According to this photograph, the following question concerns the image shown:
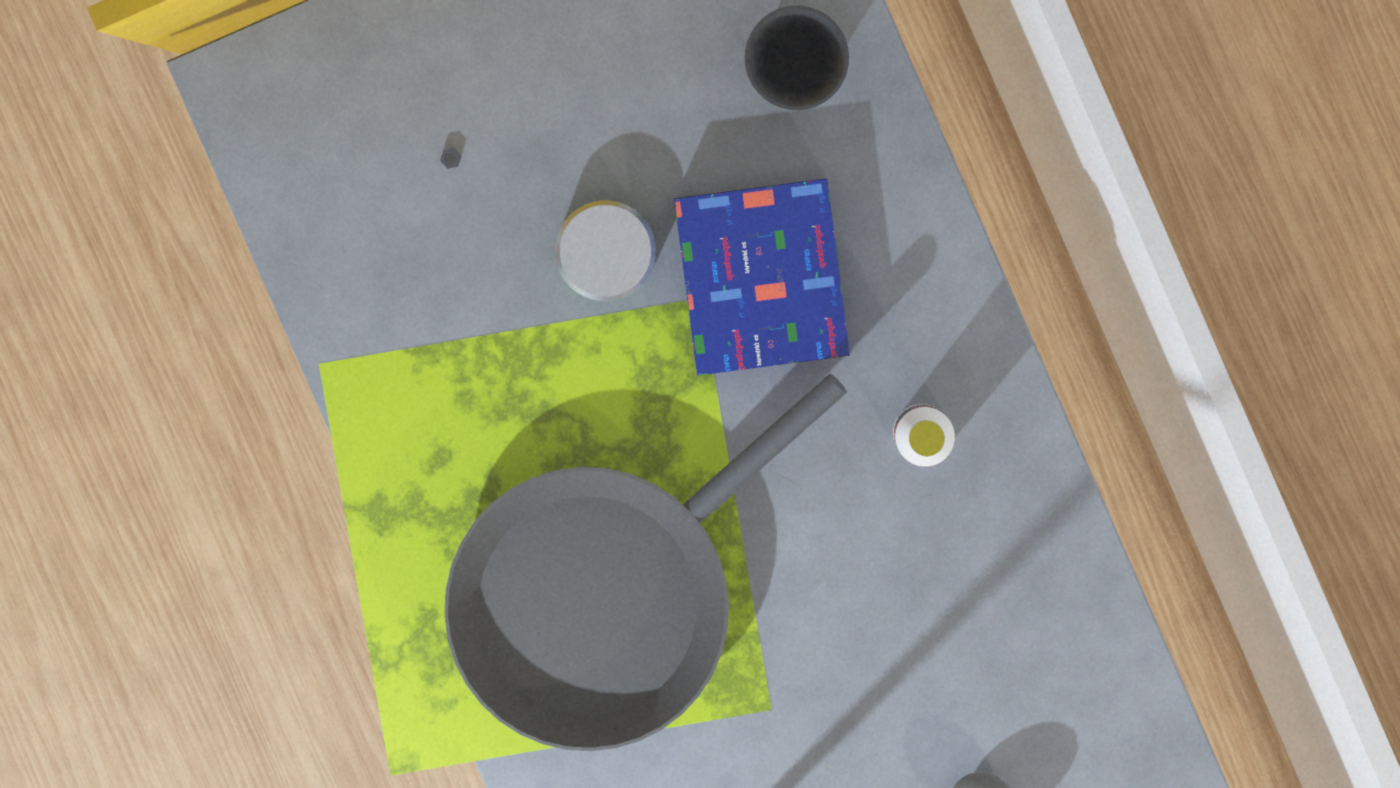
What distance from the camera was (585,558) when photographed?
491.3 centimetres

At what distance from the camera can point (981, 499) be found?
4.915 meters

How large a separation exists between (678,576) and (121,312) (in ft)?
3.403

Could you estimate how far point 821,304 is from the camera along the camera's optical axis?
4.873 metres

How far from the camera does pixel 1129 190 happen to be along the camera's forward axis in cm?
463.9

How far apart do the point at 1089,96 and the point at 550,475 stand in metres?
0.584

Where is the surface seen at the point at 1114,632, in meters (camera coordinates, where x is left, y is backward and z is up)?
(-0.352, -4.919, -0.203)

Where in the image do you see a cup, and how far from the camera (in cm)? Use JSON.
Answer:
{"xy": [796, 57], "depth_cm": 489.9}

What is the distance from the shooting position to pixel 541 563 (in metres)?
4.914

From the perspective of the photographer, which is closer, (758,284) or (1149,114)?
(758,284)

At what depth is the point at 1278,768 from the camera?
576.8 cm

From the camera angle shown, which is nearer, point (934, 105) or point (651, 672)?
point (651, 672)

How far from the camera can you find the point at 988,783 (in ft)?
15.996

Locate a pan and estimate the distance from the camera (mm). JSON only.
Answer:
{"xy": [600, 596], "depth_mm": 4914}

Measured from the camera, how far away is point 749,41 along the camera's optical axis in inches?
188.86

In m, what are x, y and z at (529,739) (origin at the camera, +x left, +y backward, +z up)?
(0.145, -4.923, -0.294)

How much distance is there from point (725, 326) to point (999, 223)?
926 millimetres

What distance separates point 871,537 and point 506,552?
310 millimetres
